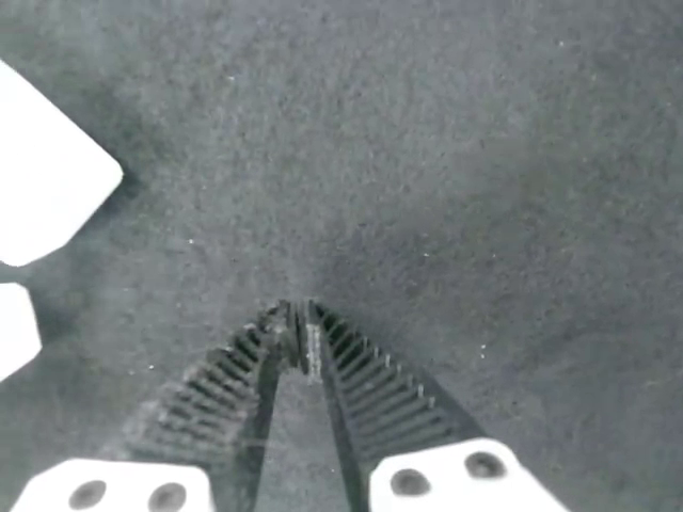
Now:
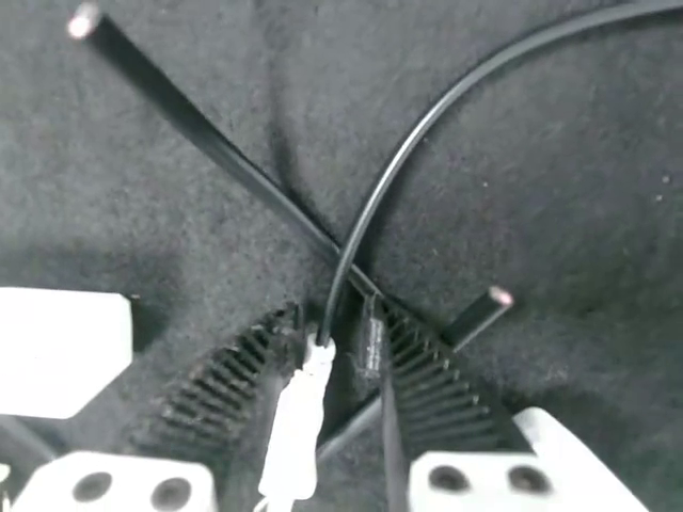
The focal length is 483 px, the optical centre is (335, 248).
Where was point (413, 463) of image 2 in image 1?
on the gripper
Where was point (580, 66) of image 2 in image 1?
out of view
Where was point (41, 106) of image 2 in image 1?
out of view
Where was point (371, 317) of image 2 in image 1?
moved
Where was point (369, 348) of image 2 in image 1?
moved
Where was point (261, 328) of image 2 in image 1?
on the gripper
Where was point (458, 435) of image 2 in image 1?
on the gripper
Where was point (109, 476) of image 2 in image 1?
on the gripper
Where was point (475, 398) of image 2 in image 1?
on the gripper
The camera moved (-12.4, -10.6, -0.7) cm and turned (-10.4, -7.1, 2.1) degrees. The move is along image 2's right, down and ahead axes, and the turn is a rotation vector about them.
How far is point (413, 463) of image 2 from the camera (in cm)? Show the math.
In image 1: it moves with the camera, so can't triangulate
Depth ≈ 7.8 cm
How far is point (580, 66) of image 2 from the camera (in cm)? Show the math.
In image 1: out of view, so can't triangulate
Depth ≈ 9.3 cm
